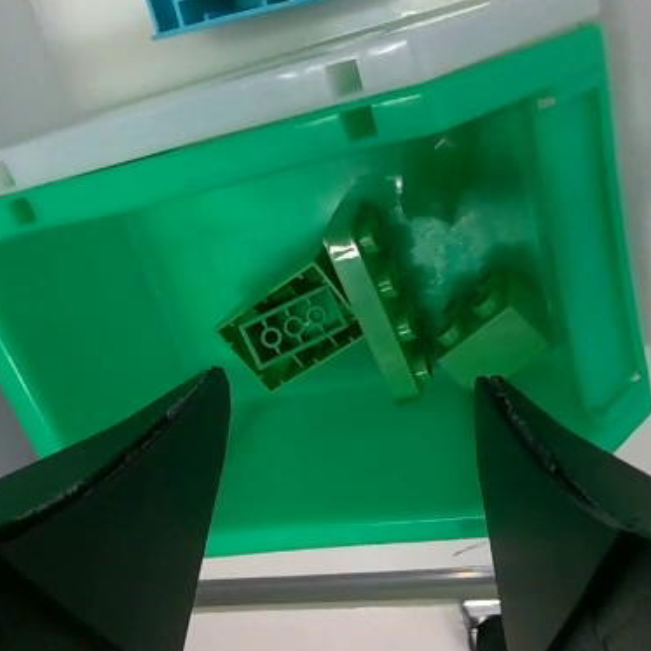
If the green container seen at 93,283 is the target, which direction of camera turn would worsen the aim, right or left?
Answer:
right
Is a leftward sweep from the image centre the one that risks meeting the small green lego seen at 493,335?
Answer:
no
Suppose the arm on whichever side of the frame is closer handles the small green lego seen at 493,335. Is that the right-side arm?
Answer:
yes
